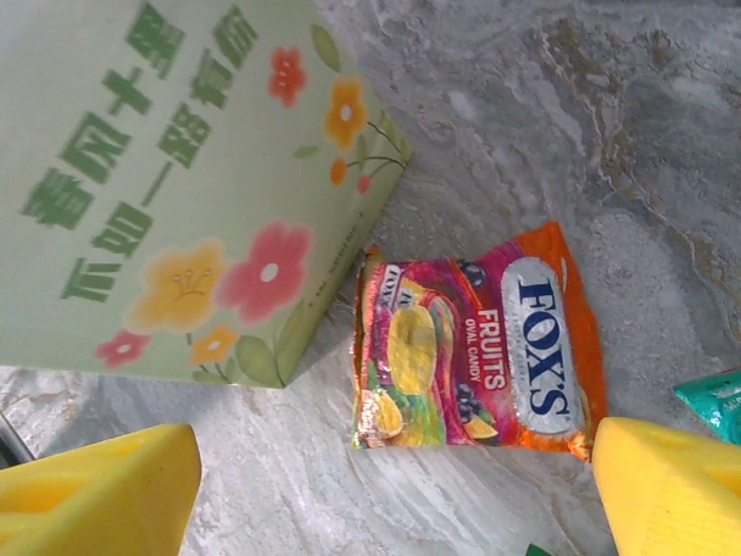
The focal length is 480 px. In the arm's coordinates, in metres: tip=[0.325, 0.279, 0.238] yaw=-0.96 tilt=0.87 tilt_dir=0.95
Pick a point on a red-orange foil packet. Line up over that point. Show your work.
Red-orange foil packet: at (478, 351)
Where the gripper would land: (527, 440)
Offset right in the picture: about -0.020 m
Offset up in the picture: about 0.048 m
Picture right, in the arm's axes = (cos(yaw), sin(yaw)) = (cos(-0.96), sin(-0.96)) = (0.574, -0.819)
Picture up, in the arm's axes = (-sin(yaw), cos(yaw)) = (0.819, 0.574)
Move = offset right * picture right + offset up * picture up = -0.020 * (0.574, -0.819) + 0.048 * (0.819, 0.574) = (0.028, 0.044) m
Target = tip + move = (0.325, 0.279) + (0.028, 0.044) = (0.353, 0.323) m
Length of the move = sqrt(0.028^2 + 0.044^2) = 0.052 m
Lined up before the move (within 0.02 m)? 0.052 >= 0.02, so no
